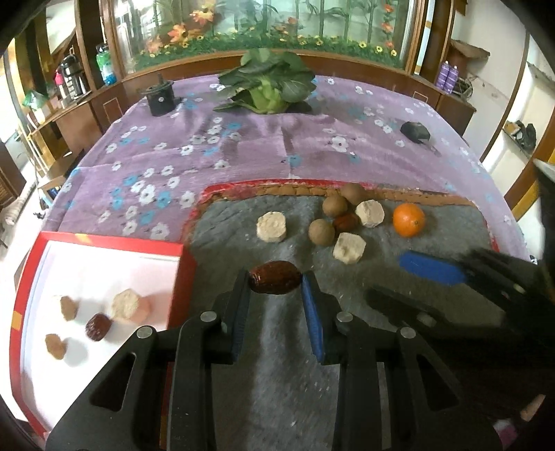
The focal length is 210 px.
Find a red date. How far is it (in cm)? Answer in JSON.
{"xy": [275, 277], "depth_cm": 11.5}
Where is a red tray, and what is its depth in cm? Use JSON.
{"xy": [104, 243], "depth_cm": 15.8}
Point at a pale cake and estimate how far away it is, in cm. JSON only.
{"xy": [126, 305], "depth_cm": 12.3}
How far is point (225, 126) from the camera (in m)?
0.306
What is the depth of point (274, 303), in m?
0.152
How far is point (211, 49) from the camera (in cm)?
84.2
